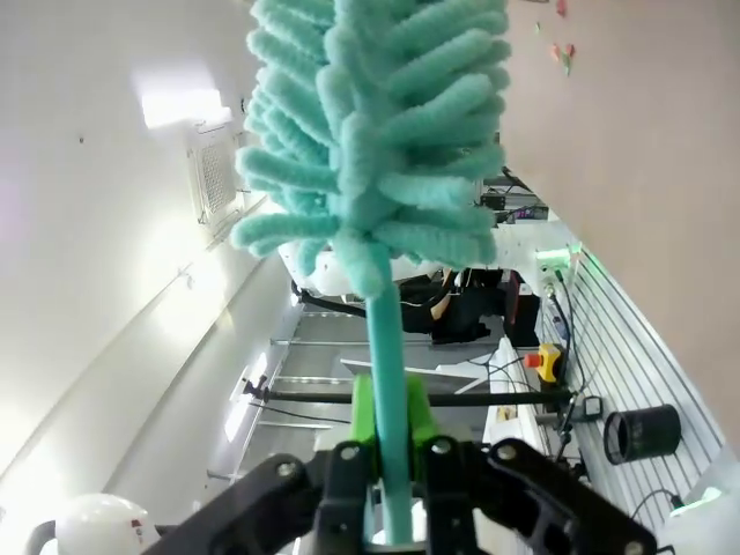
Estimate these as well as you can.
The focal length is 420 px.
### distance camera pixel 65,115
1.50 m

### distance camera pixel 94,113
1.70 m

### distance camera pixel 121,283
2.00 m

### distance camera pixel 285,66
0.10 m

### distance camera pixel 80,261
1.69 m

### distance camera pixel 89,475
1.59 m

